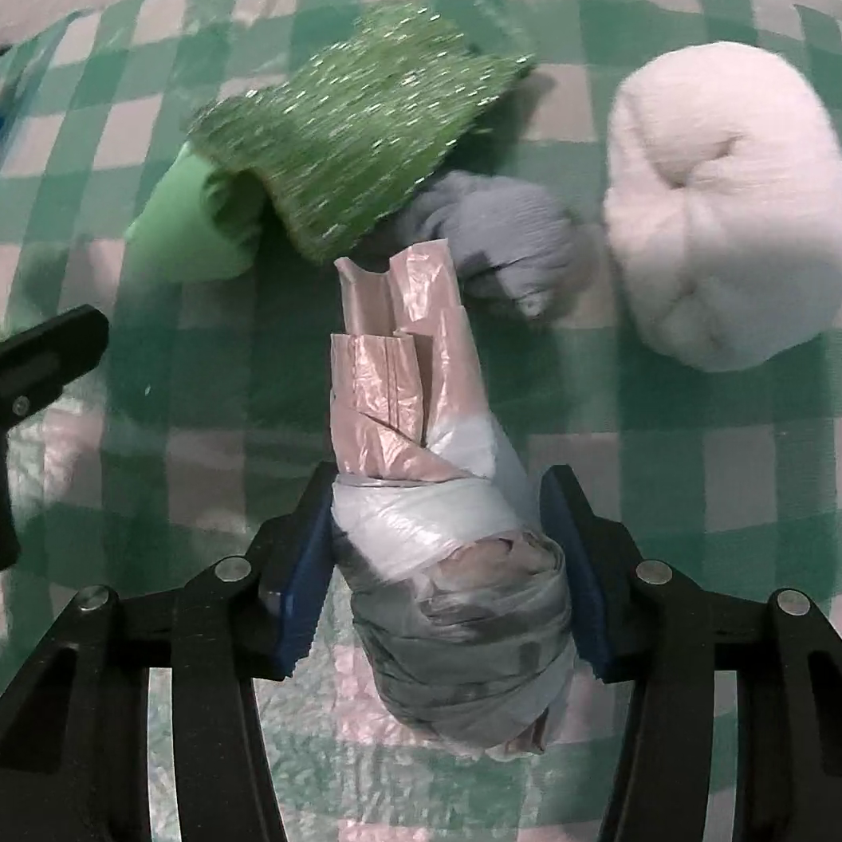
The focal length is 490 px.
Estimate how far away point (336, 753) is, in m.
0.119
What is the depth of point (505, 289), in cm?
12.6
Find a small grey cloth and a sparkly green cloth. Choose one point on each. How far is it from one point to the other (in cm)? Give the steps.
Small grey cloth: at (510, 235), depth ~ 12.2 cm
Sparkly green cloth: at (342, 142), depth ~ 12.2 cm
Gap in the image plane ~ 5.2 cm
Depth gap = 12.2 - 12.2 = 0.0 cm
Distance = sqrt(gap in the image plane**2 + depth gap**2) = sqrt(5.2**2 + 0.0**2) = 5.2 cm
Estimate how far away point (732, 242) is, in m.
0.092
